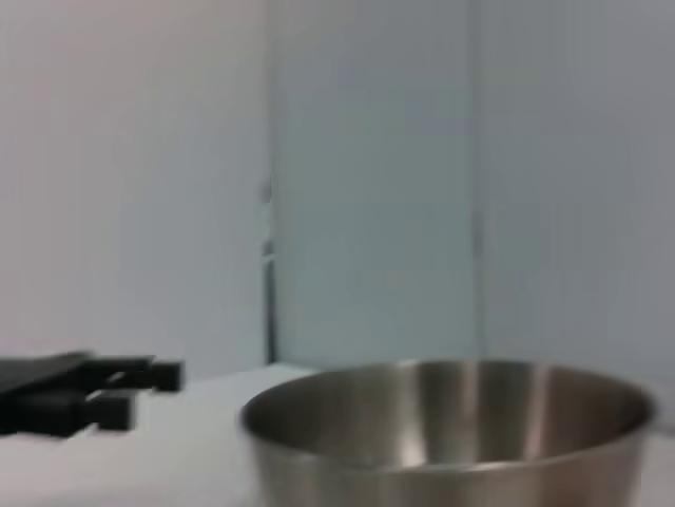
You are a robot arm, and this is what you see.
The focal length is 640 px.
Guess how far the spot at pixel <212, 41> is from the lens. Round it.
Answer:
89 cm.
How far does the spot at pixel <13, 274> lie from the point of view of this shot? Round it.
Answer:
73 cm.
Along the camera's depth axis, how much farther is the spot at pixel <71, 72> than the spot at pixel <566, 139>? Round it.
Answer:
14 cm.
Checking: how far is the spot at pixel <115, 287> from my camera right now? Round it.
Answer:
80 cm.
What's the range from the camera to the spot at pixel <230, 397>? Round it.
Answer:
78 cm.
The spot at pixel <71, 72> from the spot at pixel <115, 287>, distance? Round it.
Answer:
26 cm.
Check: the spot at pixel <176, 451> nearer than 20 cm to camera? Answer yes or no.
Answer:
No.
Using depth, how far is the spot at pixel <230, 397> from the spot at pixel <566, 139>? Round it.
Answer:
48 cm.
